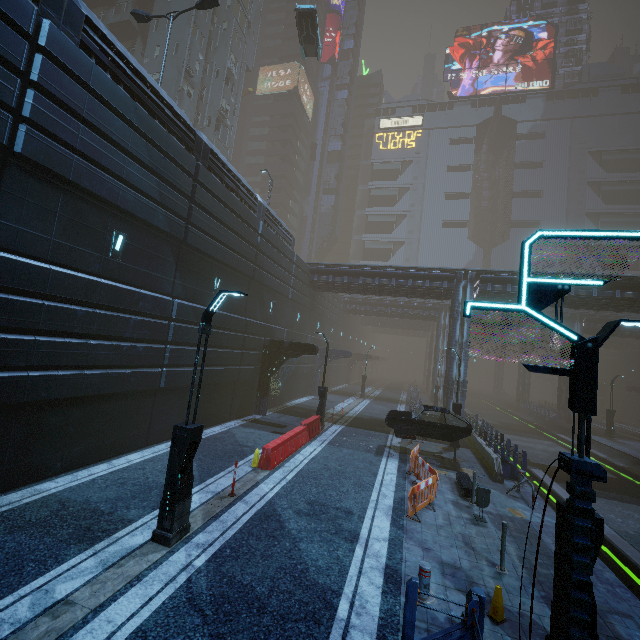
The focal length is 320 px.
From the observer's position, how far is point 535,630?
5.81 meters

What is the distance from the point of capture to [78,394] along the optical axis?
952 centimetres

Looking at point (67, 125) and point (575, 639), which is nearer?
point (575, 639)

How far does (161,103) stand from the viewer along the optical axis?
12.1 meters

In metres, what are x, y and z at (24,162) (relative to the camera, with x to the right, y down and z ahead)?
(-7.32, -3.90, 7.92)

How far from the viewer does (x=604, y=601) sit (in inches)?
268

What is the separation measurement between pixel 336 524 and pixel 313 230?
6275cm

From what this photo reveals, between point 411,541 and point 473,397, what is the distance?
6247 centimetres

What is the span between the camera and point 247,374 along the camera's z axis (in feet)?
63.4

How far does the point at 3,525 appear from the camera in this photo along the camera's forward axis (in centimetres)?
690

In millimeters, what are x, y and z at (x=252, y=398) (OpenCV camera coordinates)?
(-4367, 5079, 20703)

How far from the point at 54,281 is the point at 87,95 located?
17.5 feet

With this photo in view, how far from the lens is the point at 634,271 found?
182 ft

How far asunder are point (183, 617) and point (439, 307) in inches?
1609

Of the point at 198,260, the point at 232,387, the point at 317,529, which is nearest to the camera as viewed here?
the point at 317,529

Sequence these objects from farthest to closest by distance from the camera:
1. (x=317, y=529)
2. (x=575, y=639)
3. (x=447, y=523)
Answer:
1. (x=447, y=523)
2. (x=317, y=529)
3. (x=575, y=639)

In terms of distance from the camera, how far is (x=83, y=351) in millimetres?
9555

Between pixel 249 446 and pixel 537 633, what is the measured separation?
11.0 metres

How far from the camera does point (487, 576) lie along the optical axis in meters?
7.17

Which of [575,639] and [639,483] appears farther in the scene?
[639,483]

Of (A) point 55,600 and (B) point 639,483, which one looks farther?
(B) point 639,483

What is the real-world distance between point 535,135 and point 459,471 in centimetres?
7497

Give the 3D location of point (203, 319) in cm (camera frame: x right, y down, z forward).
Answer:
(-271, -1, 745)
